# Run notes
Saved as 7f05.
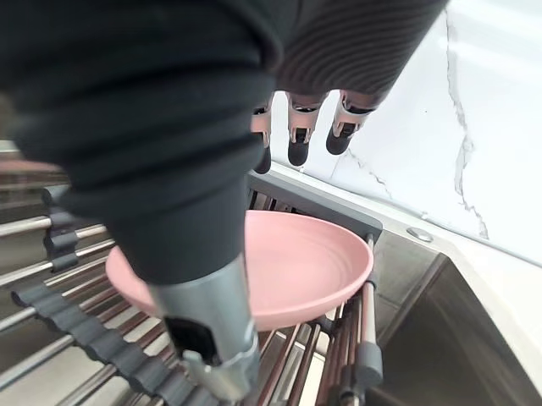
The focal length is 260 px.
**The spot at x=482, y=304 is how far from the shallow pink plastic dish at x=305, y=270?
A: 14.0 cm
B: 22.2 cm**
A

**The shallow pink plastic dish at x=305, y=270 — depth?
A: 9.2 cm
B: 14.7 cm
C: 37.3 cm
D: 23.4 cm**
D

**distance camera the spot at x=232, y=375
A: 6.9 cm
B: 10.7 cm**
A

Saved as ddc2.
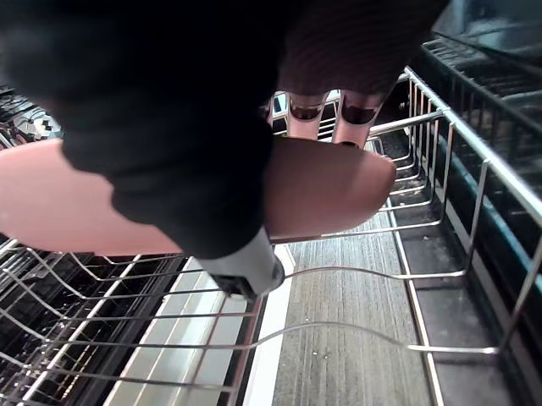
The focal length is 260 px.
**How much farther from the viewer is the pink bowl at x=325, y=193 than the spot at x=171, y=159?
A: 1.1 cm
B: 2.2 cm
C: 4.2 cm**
C

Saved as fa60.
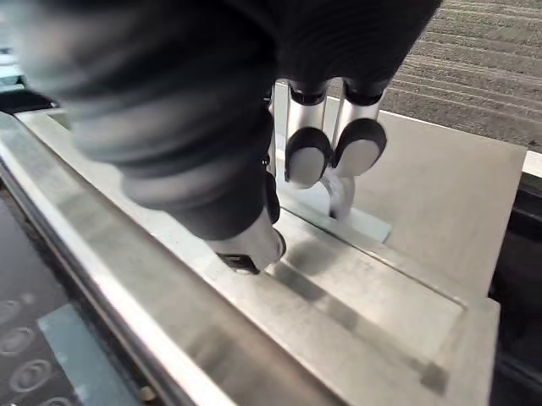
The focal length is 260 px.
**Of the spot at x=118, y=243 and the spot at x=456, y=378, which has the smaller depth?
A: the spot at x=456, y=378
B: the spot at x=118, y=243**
A

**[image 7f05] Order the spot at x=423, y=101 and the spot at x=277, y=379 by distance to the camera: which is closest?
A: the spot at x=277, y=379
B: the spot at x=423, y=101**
A

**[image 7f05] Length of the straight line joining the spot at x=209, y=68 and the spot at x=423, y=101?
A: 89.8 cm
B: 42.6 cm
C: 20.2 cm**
B

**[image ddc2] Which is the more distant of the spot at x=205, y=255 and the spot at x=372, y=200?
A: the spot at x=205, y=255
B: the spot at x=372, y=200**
B

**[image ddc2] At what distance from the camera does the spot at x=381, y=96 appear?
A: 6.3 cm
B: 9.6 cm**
B

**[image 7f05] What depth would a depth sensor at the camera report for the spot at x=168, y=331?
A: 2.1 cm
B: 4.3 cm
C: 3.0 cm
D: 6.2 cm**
D

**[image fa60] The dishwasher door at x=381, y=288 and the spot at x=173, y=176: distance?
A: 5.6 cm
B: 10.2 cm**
B

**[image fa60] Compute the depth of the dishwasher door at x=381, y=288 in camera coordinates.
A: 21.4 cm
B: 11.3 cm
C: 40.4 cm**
B

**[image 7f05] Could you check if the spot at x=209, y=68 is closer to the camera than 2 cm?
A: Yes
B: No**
B

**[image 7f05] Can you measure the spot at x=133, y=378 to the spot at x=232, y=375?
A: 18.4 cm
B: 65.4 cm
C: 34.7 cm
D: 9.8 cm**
D

